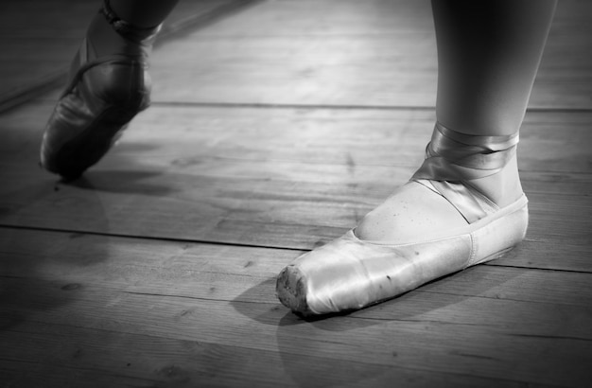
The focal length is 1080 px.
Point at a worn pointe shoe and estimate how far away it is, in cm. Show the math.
Pixel: (414, 247)
Endpoints: (291, 309), (514, 152)
Apparent size = √((514 - 291)² + (309 - 152)²) = 273 px
Real size ≈ 23.0 cm
Distance from the camera = focal length × real size / apparent size = 1080 × 23.0 / 273 = 91.0 cm
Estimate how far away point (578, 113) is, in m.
1.340
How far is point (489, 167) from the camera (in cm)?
92.9
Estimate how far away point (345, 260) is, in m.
0.882
